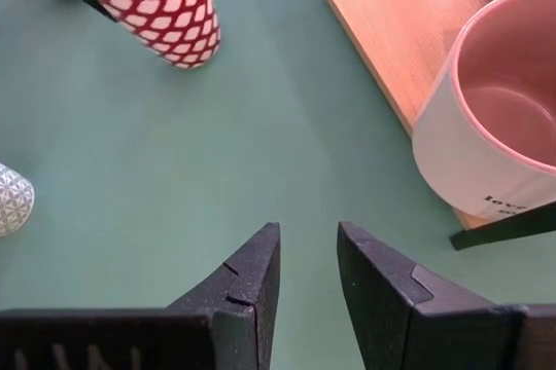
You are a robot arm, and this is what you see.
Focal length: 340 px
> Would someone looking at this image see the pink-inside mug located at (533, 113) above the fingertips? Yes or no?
Yes.
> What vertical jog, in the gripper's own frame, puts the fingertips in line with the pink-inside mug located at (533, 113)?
In the gripper's own frame, the vertical correction needed to align with the pink-inside mug located at (533, 113) is 23 millimetres up.
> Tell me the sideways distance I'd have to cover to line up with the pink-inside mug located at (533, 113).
151 millimetres to the right to line up with the pink-inside mug located at (533, 113).
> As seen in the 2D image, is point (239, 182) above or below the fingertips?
In the 2D image, point (239, 182) is above the fingertips.
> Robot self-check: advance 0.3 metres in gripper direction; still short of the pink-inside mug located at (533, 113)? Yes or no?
No.
